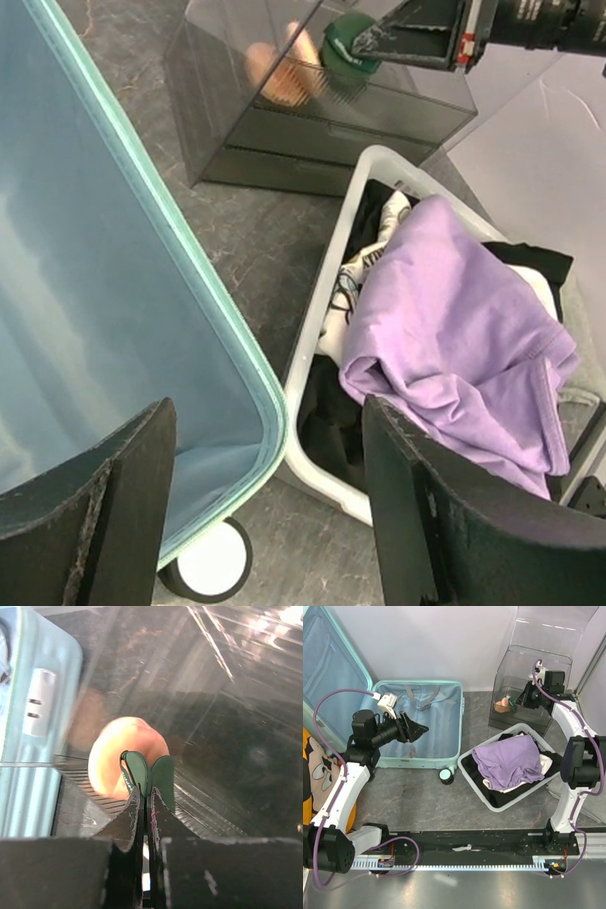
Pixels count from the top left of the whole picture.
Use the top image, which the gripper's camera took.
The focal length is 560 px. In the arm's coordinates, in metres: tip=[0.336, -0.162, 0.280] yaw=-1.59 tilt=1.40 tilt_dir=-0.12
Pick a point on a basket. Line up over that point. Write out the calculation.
Basket: at (323, 301)
Spot straight below the gripper: (71, 546)
Offset right in the image ≈ 0.133 m
Offset up in the image ≈ 0.167 m
Image right, in the arm's axes = (cos(yaw), sin(yaw)) = (cos(-1.59), sin(-1.59)) = (-0.019, -1.000)
Image up, in the arm's axes = (-sin(yaw), cos(yaw)) = (1.000, -0.019)
Move = offset right * image right + offset up * image up = 0.133 * (-0.019, -1.000) + 0.167 * (1.000, -0.019) = (0.164, -0.136) m
Goal = tip + move = (0.336, -0.162) + (0.164, -0.136) = (0.500, -0.298) m
Length of the move = sqrt(0.164^2 + (-0.136)^2) = 0.213 m
Already lined up (within 0.02 m)? 0.213 >= 0.02, so no
